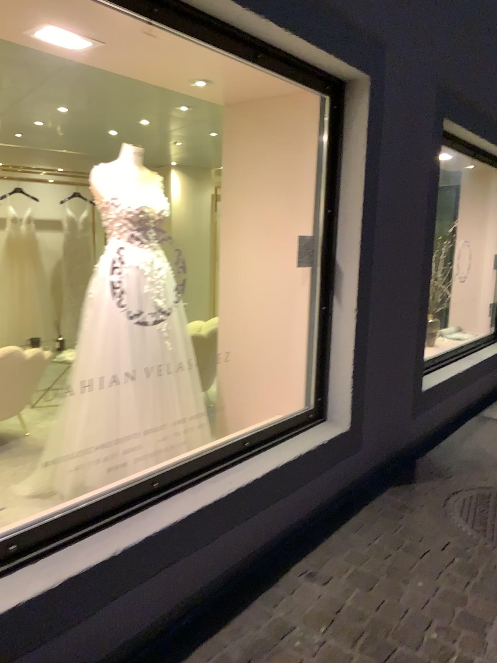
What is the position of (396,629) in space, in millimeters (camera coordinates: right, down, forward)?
(505, 1036, 1876)

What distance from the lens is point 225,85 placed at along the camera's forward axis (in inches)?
105

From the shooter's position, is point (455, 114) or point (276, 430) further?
point (455, 114)

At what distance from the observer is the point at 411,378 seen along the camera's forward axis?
3.43 m

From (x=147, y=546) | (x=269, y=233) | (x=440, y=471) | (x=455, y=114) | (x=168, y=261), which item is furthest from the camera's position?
(x=455, y=114)

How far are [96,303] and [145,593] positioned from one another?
52.0 inches

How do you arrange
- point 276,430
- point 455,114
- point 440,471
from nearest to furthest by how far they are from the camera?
point 276,430, point 440,471, point 455,114

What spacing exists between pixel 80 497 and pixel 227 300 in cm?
160

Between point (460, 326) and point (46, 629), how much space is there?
12.3ft

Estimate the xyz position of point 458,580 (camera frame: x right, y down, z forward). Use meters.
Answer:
(0.82, 1.00, 2.15)

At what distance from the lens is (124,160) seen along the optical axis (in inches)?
104

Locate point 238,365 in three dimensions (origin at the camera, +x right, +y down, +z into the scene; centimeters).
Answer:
(-5, 23, 313)

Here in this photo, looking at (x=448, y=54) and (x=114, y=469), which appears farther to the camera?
(x=448, y=54)

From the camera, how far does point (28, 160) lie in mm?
4727

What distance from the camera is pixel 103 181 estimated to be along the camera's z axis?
8.27 ft

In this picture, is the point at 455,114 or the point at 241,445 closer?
the point at 241,445

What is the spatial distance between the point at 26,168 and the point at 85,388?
2.97m

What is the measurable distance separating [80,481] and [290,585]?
3.86 ft

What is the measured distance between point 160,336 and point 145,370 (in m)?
0.30

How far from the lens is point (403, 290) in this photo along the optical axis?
3184 mm

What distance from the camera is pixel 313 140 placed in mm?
2699

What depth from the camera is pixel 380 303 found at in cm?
298

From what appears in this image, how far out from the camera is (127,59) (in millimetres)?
2217
